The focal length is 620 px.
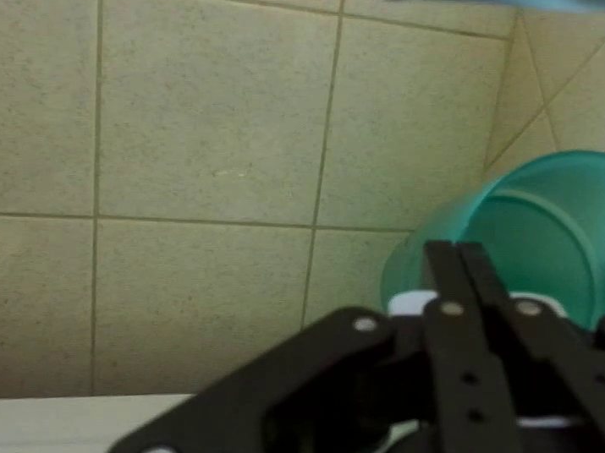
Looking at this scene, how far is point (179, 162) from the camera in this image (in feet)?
1.003

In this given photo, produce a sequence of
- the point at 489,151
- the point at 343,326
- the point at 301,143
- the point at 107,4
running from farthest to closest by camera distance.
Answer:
the point at 489,151 > the point at 301,143 > the point at 107,4 > the point at 343,326

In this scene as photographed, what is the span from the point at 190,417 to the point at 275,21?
234 mm

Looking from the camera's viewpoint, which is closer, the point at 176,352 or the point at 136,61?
the point at 136,61

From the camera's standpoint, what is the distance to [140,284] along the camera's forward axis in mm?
323

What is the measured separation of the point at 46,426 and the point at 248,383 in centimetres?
19.7

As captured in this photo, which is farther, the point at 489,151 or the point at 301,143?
the point at 489,151

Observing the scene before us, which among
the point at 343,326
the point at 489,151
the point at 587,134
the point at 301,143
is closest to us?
the point at 343,326

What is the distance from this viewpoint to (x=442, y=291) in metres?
0.137

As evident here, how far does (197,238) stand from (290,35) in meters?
0.112

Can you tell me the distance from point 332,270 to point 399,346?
22.0cm

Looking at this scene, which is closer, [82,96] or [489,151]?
[82,96]

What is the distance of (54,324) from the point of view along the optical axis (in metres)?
0.320

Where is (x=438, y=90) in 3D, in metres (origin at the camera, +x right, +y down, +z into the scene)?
(0.071, -0.071, 0.320)

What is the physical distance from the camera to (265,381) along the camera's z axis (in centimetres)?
10.3

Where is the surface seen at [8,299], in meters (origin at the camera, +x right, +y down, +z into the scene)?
(-0.142, 0.035, 0.311)

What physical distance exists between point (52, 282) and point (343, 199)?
151mm

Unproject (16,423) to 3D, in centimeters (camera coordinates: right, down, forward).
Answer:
(-11.8, 8.2, 26.7)

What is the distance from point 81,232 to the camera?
30.7cm

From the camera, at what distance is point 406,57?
12.23 inches

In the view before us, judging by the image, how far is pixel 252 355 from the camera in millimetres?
349

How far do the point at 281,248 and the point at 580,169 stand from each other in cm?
16.7

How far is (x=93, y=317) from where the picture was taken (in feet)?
1.061
